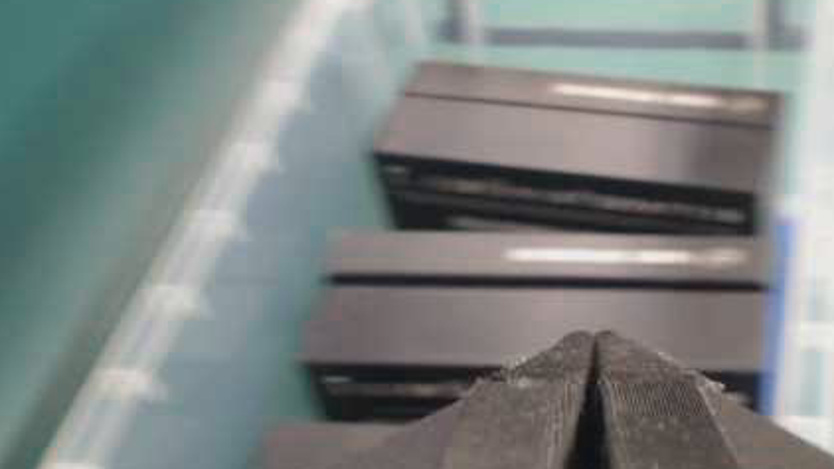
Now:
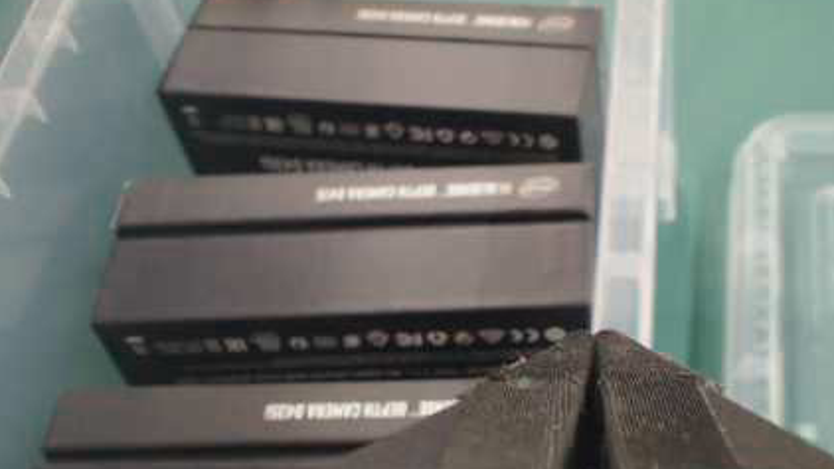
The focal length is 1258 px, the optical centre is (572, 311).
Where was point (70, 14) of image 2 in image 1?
[301, 77]
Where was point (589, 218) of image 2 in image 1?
[763, 290]
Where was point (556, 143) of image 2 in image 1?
[737, 218]
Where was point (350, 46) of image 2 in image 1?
[548, 118]
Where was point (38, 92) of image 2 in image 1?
[278, 146]
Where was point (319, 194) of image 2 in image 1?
[511, 254]
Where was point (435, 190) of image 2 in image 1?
[620, 256]
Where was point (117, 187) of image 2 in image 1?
[330, 234]
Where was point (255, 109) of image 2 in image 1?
[458, 173]
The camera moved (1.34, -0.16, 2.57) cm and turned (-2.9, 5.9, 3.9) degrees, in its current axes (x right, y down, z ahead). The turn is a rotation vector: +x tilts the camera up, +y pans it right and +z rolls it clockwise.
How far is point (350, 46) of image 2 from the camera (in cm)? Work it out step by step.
Same point in image 1: (548, 118)
Lens distortion: small
With the camera's turn undone = (548, 118) rotated by (2.9, -5.9, -3.9) degrees = (401, 57)
Shift in x = 401 − 350 = 51 px
Pixels from centre = 401 − 572 = -171 px
Depth = (focal length × move right − pixels from centre × move ahead) ÷ shift = (1258 × 1.34 − (-171) × 2.57) ÷ 51 = (1685.72 − (-439.47)) ÷ 51 = 2125.19 ÷ 51 = 41.7 cm
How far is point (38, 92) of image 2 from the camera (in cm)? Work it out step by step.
Same point in image 1: (278, 146)
Lens distortion: small
With the camera's turn undone = (278, 146) rotated by (2.9, -5.9, -3.9) degrees = (121, 100)
Shift in x = 121 − 38 = 83 px
Pixels from centre = 121 − 572 = -451 px
Depth = (focal length × move right − pixels from centre × move ahead) ÷ shift = (1258 × 1.34 − (-451) × 2.57) ÷ 83 = (1685.72 − (-1159.07)) ÷ 83 = 2844.79 ÷ 83 = 34.3 cm
